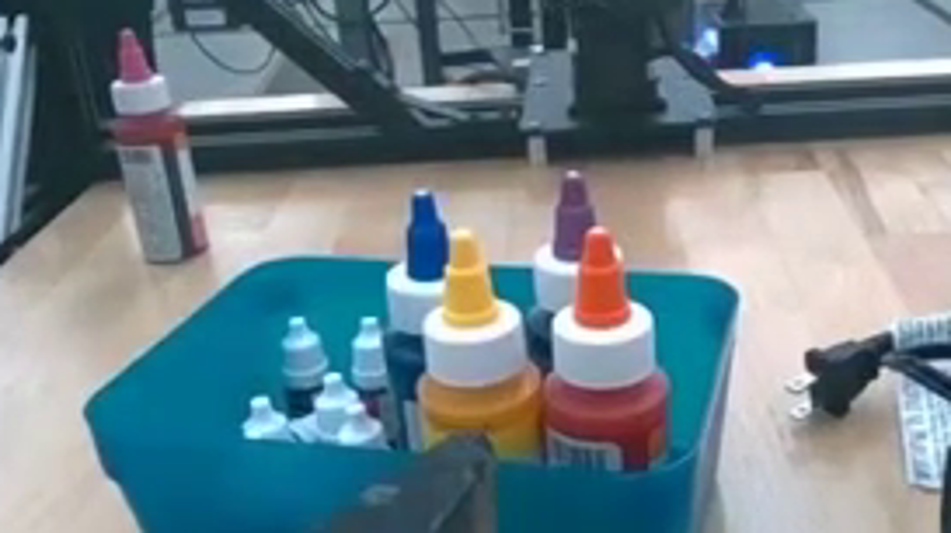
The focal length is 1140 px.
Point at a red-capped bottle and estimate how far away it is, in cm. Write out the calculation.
Pixel: (604, 405)
Edge pixels: (555, 348), (653, 348)
Apparent size = 653 − 555 = 98 px
Actual size ≈ 2.5 cm
Distance = focal length × actual size ÷ apparent size = 1140 × 2.5 ÷ 98 = 29.1 cm
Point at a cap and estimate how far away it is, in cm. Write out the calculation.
Pixel: (475, 329)
Edge pixels: (477, 245), (477, 384)
Apparent size = 384 − 245 = 139 px
Actual size ≈ 3.6 cm
Distance = focal length × actual size ÷ apparent size = 1140 × 3.6 ÷ 139 = 29.5 cm
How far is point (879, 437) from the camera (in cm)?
42.0
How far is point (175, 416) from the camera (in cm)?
36.1
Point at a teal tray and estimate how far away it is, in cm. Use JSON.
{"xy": [228, 492], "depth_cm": 31.2}
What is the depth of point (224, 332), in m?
0.385
